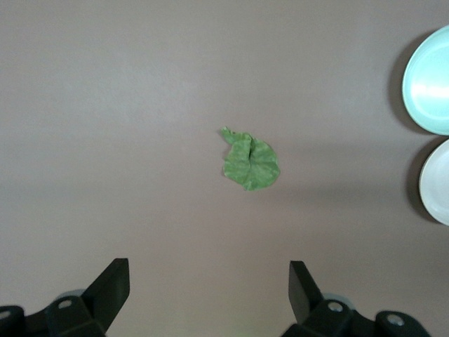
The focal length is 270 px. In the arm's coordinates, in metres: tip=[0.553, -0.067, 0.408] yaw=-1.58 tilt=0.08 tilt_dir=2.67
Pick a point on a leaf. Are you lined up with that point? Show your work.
Leaf: pixel (250, 165)
Where the gripper would land: (228, 170)
Offset right in the image: about 0.044 m
Offset up in the image: about 0.010 m
Image right, in the arm's axes = (cos(yaw), sin(yaw)) = (cos(-1.58), sin(-1.58)) = (-0.009, -1.000)
Image up, in the arm's axes = (-sin(yaw), cos(yaw)) = (1.000, -0.009)
Move = offset right * image right + offset up * image up = 0.044 * (-0.009, -1.000) + 0.010 * (1.000, -0.009) = (0.010, -0.044) m
New position = tip + move = (0.553, -0.067) + (0.010, -0.044) = (0.563, -0.111) m
Length of the move = sqrt(0.010^2 + (-0.044)^2) = 0.045 m
Lined up (within 0.02 m)? 0.045 >= 0.02, so no
